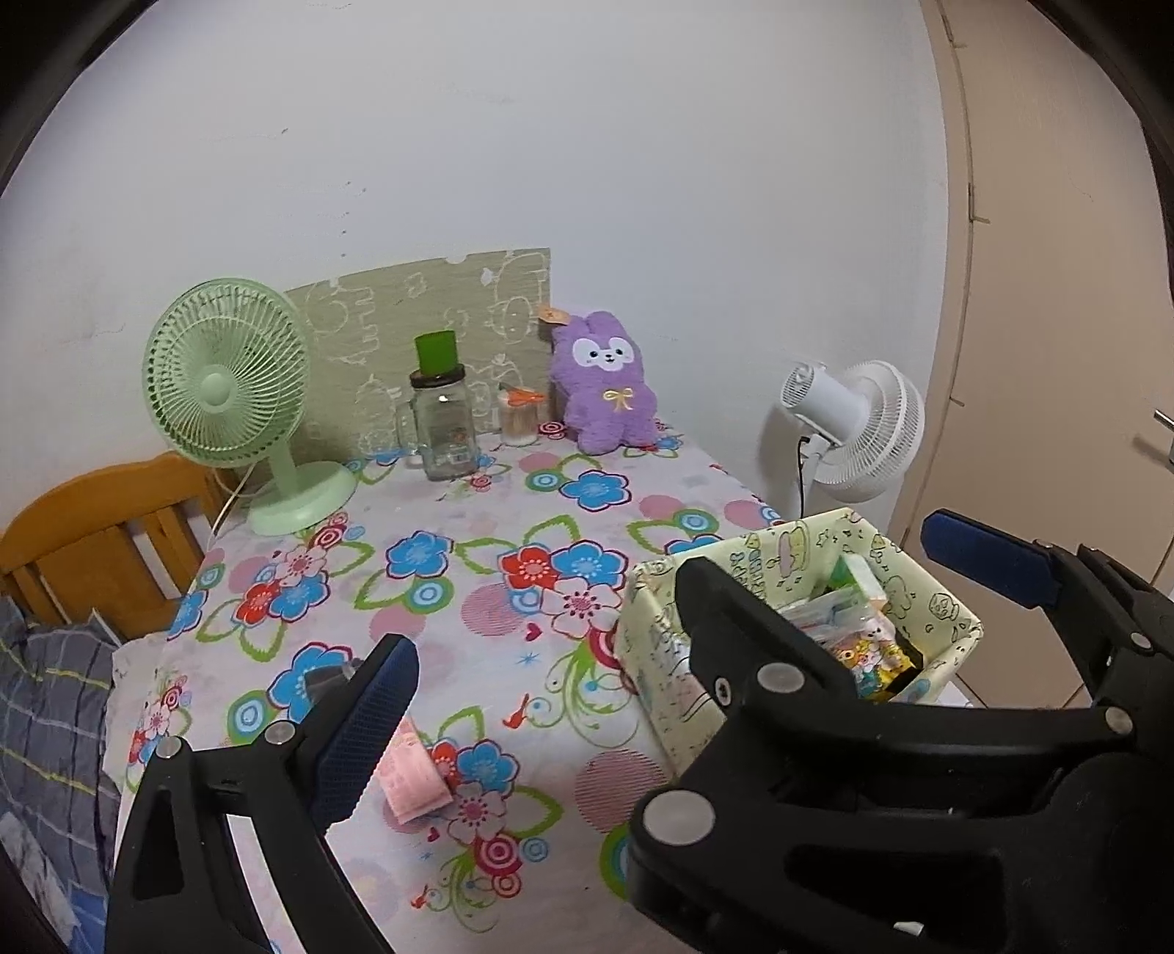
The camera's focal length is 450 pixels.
So if the green lid located at (438,346) were to go to where the green desk fan located at (226,362) is, what's that move in the camera's left/right, up/down and forward/back?
17.8 cm left; 5.1 cm down; 17.3 cm back.
Would you say the purple plush is narrower than 7 cm?
Nope.
Is the purple plush to the left or right of the green desk fan in the image?
Right.
Which way must the green desk fan move to reach the yellow cartoon-print fabric box located at (784,561), left or right?
Right.
